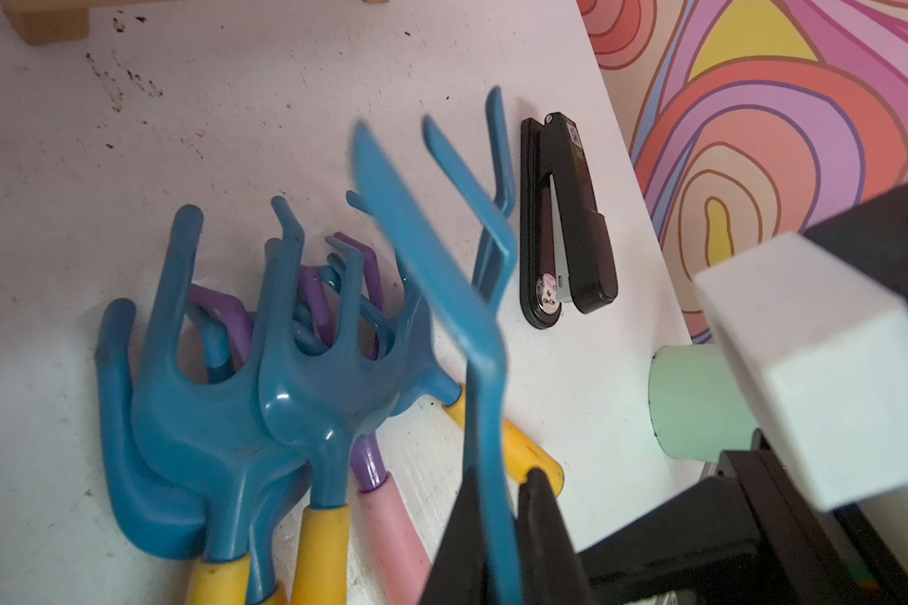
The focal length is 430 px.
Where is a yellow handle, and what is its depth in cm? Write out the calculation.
Location: (318, 591)
Endpoints: (295, 573), (346, 574)
Size in the image = sqrt((346 - 295)^2 + (574 - 573)^2) = 51 px
Physical size ≈ 1.8 cm
Distance from the camera = focal length * physical size / size in the image = 430 * 1.8 / 51 = 15.2 cm
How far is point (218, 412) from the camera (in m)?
0.152
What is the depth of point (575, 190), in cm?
31.3
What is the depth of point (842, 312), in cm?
6.2
